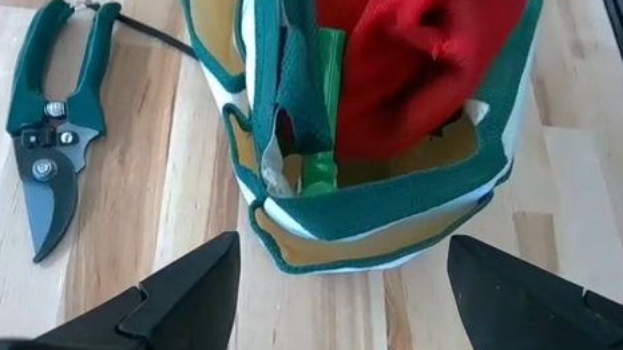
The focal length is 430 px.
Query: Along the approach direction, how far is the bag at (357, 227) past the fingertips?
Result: 2.5cm from the fingertips.
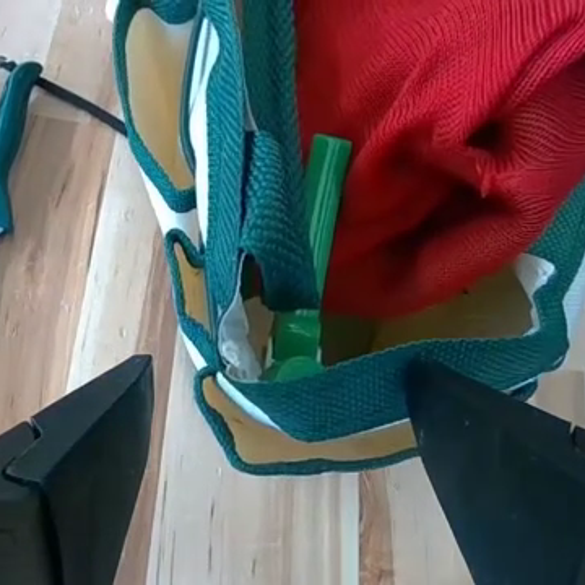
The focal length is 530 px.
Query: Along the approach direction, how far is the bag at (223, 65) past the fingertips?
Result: 1.6cm from the fingertips.
